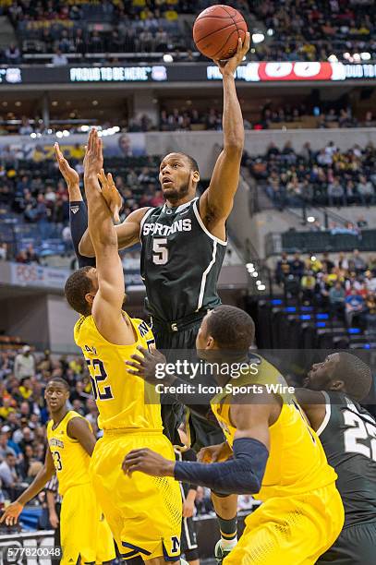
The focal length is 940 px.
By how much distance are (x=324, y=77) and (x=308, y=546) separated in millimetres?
28851

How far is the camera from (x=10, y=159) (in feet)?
87.4

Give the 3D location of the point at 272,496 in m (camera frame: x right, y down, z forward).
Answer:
(0.38, 0.96, 4.21)

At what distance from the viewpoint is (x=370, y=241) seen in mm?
22672

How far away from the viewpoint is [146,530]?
493cm

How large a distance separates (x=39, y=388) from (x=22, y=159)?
11.6 m

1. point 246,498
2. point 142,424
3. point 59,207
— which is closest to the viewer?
point 142,424

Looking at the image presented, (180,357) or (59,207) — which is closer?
(180,357)

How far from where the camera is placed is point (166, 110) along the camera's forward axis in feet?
110

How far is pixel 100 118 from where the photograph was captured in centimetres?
3425

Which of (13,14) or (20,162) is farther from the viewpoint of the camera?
(13,14)

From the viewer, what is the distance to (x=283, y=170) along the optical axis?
90.1 feet

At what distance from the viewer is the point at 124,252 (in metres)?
22.5

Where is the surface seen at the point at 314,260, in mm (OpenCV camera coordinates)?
(2861, -491, 21281)

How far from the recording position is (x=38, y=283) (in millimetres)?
23266

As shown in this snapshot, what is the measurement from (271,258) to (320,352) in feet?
58.1

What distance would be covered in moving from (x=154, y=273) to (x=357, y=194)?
2102 centimetres

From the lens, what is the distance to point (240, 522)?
423 inches

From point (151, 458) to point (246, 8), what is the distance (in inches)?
1231

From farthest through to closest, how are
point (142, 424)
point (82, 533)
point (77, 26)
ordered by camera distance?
point (77, 26), point (82, 533), point (142, 424)

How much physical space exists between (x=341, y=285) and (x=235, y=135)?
14772 mm

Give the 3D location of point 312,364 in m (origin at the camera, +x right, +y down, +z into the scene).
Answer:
(0.66, 0.44, 5.02)

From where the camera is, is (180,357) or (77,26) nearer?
(180,357)
